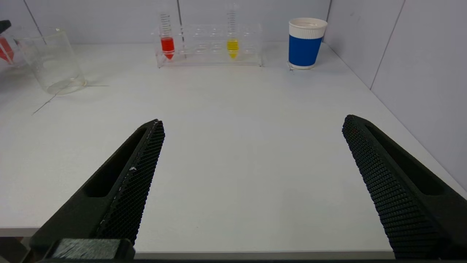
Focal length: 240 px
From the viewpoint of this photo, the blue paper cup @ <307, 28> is 0.455 metres away.
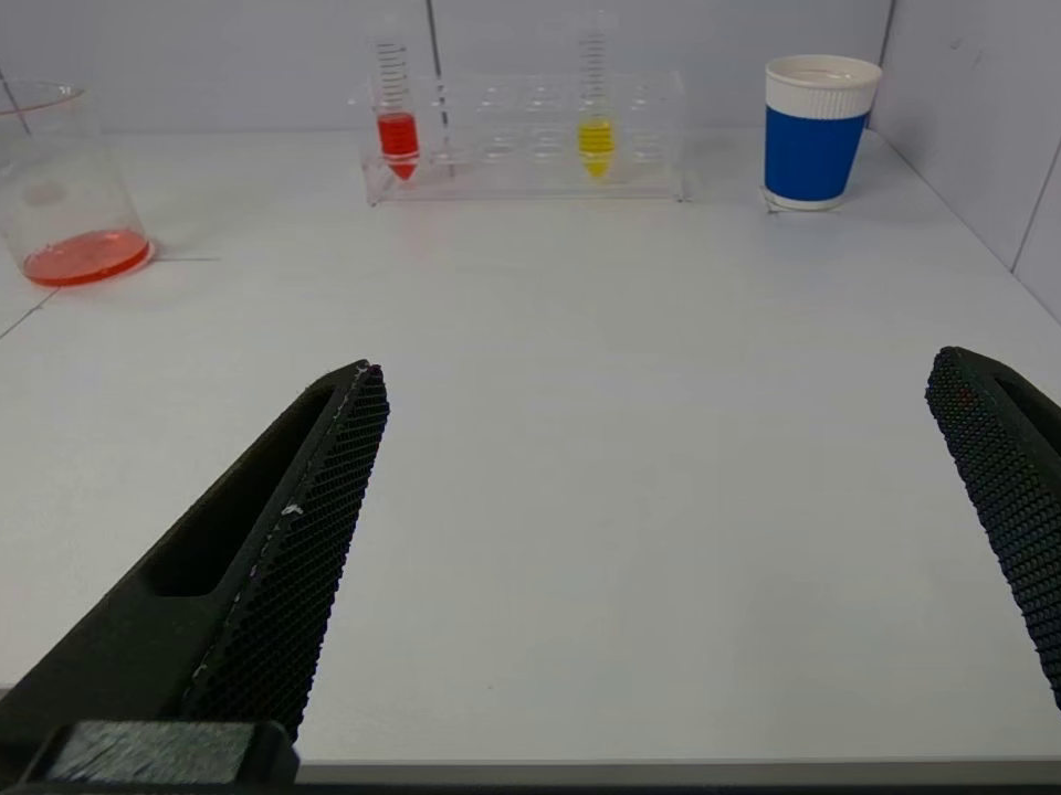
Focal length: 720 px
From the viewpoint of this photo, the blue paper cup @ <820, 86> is 0.455 metres away.
